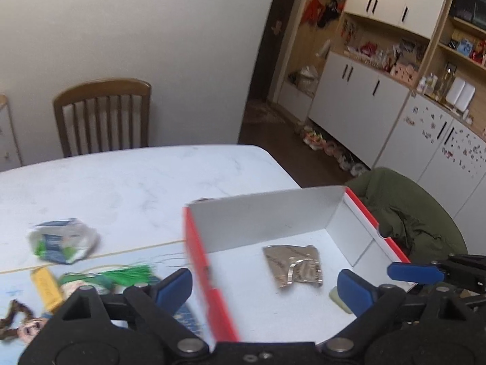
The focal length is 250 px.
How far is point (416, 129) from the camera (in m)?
1.587
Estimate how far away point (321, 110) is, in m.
2.406
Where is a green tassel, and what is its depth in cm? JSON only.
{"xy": [136, 273], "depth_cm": 32.5}
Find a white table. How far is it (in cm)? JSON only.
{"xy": [136, 185], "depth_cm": 45.9}
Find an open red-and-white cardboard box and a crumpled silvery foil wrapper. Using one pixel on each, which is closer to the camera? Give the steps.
Open red-and-white cardboard box: at (197, 253), depth ≈ 27.7 cm
Crumpled silvery foil wrapper: at (294, 266), depth ≈ 35.8 cm
Depths: 27.7 < 35.8
Answer: open red-and-white cardboard box
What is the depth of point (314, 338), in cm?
32.7
